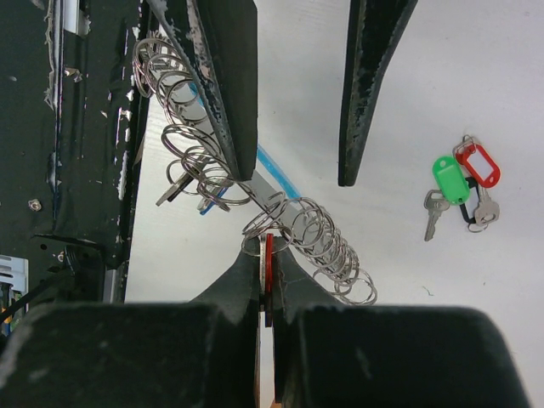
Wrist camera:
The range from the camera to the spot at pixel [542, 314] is 36cm.
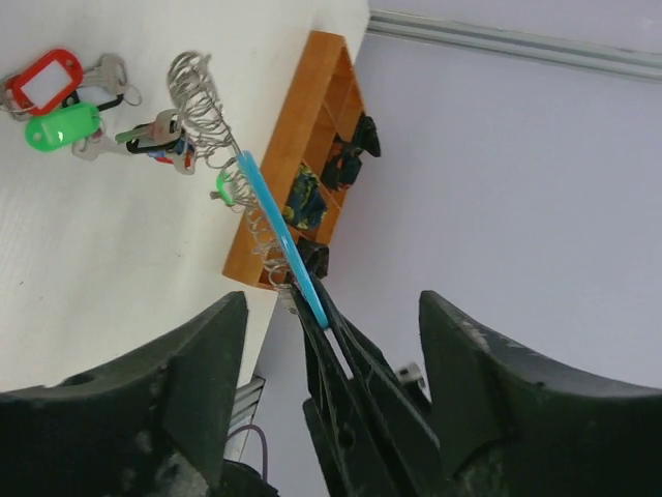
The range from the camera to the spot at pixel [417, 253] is 74cm.
